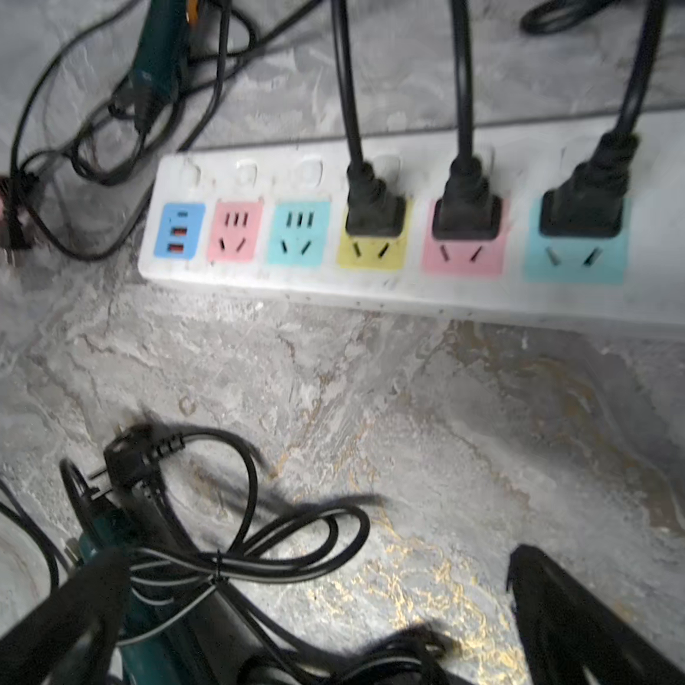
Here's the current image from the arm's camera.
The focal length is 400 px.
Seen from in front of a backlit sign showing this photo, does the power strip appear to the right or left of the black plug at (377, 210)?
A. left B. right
A
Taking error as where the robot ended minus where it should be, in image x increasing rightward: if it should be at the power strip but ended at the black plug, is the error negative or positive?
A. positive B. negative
A
